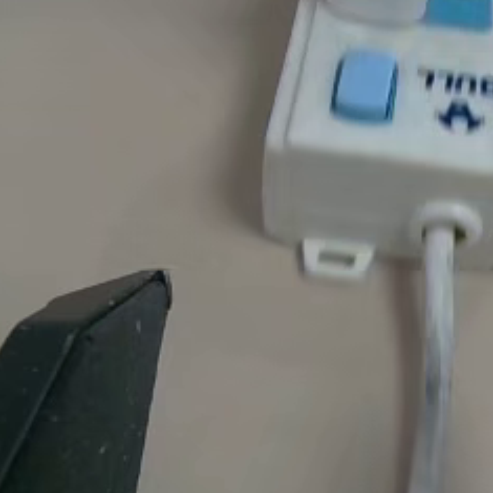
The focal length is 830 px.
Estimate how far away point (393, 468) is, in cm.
15.0
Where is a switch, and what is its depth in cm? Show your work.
Location: (363, 87)
Endpoints: (333, 82), (396, 90)
Size in the image = sqrt((396 - 333)^2 + (90 - 82)^2) = 64 px
Actual size ≈ 1.3 cm
Distance = focal length * actual size / size in the image = 830 * 1.3 / 64 = 16.9 cm
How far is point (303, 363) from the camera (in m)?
0.162
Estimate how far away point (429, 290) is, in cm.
16.4
